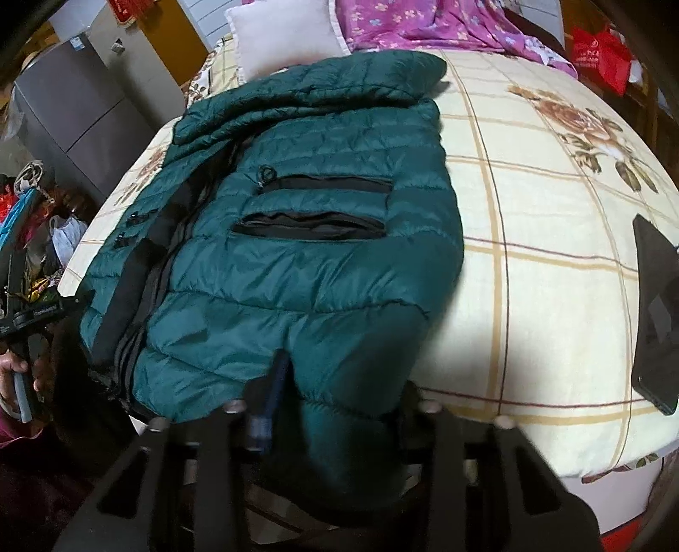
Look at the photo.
closer to camera (point (292, 445) vs point (250, 118))	Point (292, 445).
point-to-point distance point (387, 304)–point (197, 192)	9.2 inches.
Euclidean distance point (250, 118) to point (327, 379)	13.0 inches.
point (197, 192) or point (512, 355) nearer camera	Point (512, 355).
nearest pick (point (346, 145), point (387, 304))	Point (387, 304).
d(point (346, 145), point (512, 355))	7.6 inches.
camera-to-point (327, 379) distance	3.7 inches.
